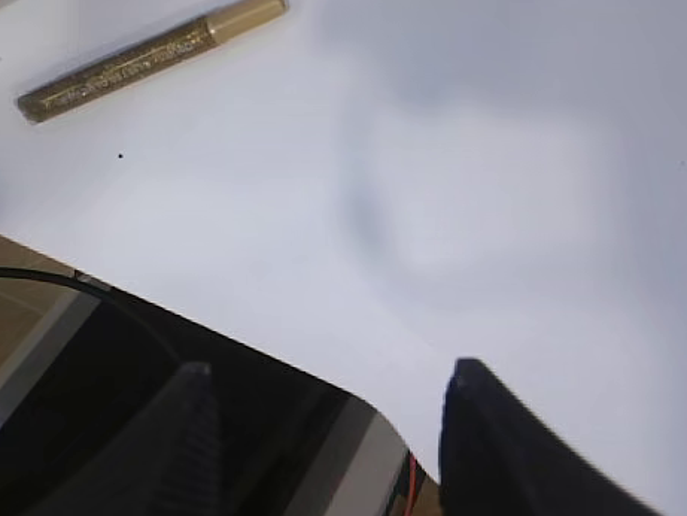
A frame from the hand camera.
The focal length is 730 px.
camera range to point (260,278) (meters) = 0.33
point (380,480) vs point (488,425) nearer = point (488,425)
point (292,363) depth value (meters) = 0.34
point (260,278) to point (368,33) straight line (meters) = 0.12
point (368,33) distance to camera (meters) = 0.30
distance camera to point (388,187) (meters) = 0.31
